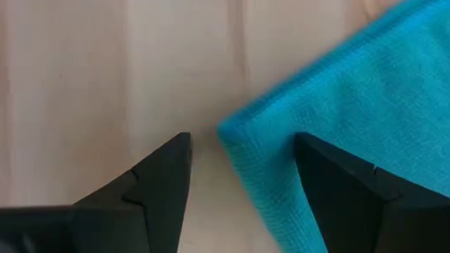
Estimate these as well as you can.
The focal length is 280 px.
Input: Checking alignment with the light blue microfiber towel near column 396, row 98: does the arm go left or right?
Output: right
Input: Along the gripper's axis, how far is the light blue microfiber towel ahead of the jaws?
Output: 1.2 centimetres
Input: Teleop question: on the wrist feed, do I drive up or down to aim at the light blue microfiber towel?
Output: up
